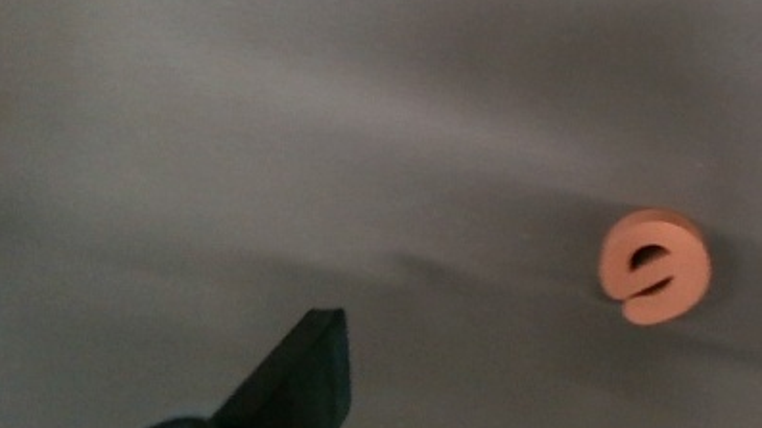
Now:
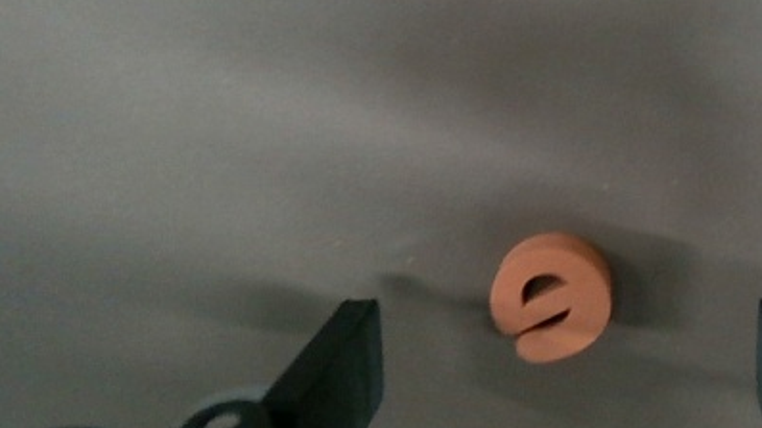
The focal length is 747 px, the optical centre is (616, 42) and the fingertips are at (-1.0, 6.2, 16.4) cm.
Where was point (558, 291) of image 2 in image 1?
[663, 260]
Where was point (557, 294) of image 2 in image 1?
[661, 263]
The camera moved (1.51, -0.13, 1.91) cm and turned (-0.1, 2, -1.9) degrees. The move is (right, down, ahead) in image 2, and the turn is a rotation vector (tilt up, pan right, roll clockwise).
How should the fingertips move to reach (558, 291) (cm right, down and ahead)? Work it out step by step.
Same point in image 1: (663, 260)
Lens distortion: small
Corrected for the turn = (663, 260) rotated by (0.1, -2, 1.9) degrees = (630, 259)
Parallax in x = 630 - 558 = 72 px
Pixels from centre = 630 - 616 = 14 px
Depth = (focal length * move right - pixels from centre * move ahead) / parallax = (747 * 1.51 - 14 * 1.91) / 72 = (1127.97 - 26.74) / 72 = 1101.23 / 72 = 15.3 cm
Right of the camera = (x - centre x) * depth / focal length = (558 - 616) * 15.3 / 747 = -1.2 cm
Down from the camera = (y - centre y) * depth / focal length = (291 - 42) * 15.3 / 747 = 5.1 cm
Offset = (right, down, depth) - fingertips = (-1.2, 5.1, 15.3) - (-1.0, 6.2, 16.4) = (-0.2, -1.1, -1.1) cm
Between the fingers? maybe
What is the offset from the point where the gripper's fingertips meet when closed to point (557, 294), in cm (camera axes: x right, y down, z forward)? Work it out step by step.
Same point in image 1: (661, 263)
Lens distortion: small
Corrected for the turn = (661, 263) rotated by (0.1, -2, 1.9) degrees = (628, 262)
Parallax in x = 628 - 557 = 71 px
Pixels from centre = 628 - 616 = 12 px
Depth = (focal length * move right - pixels from centre * move ahead) / parallax = (747 * 1.51 - 12 * 1.91) / 71 = (1127.97 - 22.92) / 71 = 1105.05 / 71 = 15.6 cm
Right of the camera = (x - centre x) * depth / focal length = (557 - 616) * 15.6 / 747 = -1.2 cm
Down from the camera = (y - centre y) * depth / focal length = (294 - 42) * 15.6 / 747 = 5.3 cm
Offset = (right, down, depth) - fingertips = (-1.2, 5.3, 15.6) - (-1.0, 6.2, 16.4) = (-0.2, -0.9, -0.8) cm
Between the fingers? maybe
